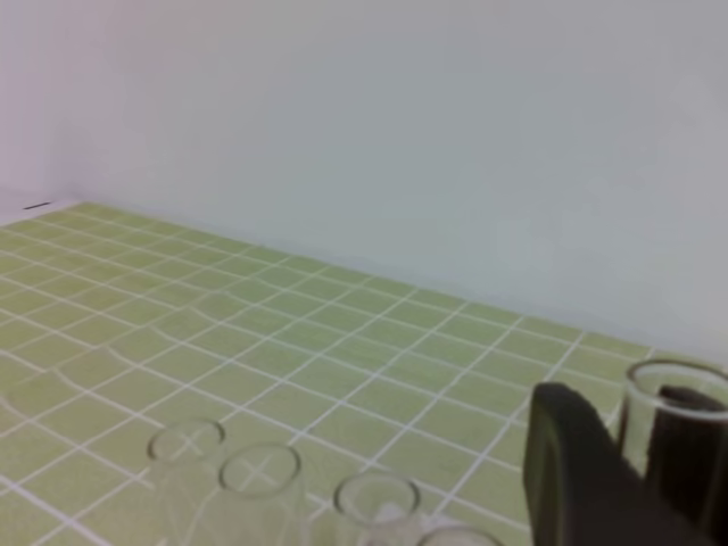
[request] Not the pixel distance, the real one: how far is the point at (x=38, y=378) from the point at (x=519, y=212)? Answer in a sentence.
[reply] distance from the point at (x=38, y=378) to the point at (x=519, y=212) is roughly 363 millimetres
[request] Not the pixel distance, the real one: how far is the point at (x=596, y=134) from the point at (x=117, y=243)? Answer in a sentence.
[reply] distance from the point at (x=596, y=134) to the point at (x=117, y=243) is roughly 466 millimetres
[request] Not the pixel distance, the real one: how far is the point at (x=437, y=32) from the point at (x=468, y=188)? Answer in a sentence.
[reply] distance from the point at (x=437, y=32) to the point at (x=468, y=188) is roughly 120 millimetres
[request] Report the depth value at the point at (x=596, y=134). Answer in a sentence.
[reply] The camera is separated from the point at (x=596, y=134) by 483 millimetres.
